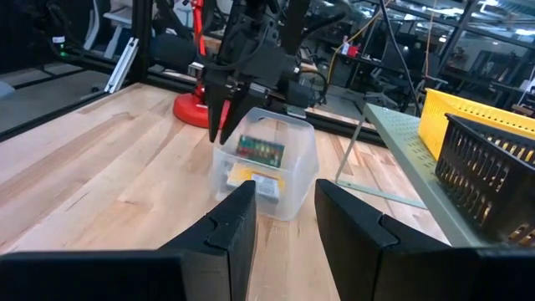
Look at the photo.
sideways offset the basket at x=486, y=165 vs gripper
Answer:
right 0.128 m
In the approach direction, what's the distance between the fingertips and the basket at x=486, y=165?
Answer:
around 0.060 m
